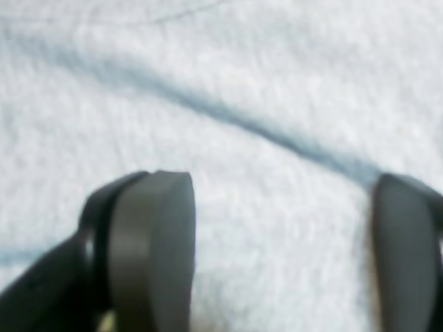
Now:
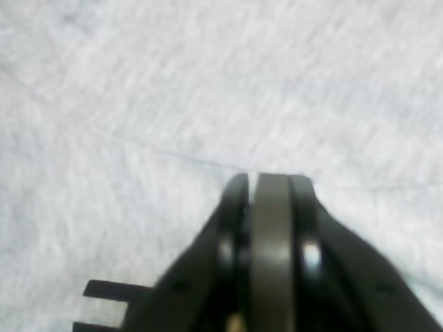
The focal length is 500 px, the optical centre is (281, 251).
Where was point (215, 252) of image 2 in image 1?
on the gripper
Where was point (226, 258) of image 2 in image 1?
on the gripper
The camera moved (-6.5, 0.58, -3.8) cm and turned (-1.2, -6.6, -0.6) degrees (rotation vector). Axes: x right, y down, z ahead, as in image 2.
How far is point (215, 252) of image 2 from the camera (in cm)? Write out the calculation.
Match in image 1: it moves with the camera, so can't triangulate
Estimated depth ≈ 9.2 cm
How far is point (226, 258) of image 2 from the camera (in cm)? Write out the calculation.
Match in image 1: it moves with the camera, so can't triangulate
Estimated depth ≈ 9.3 cm
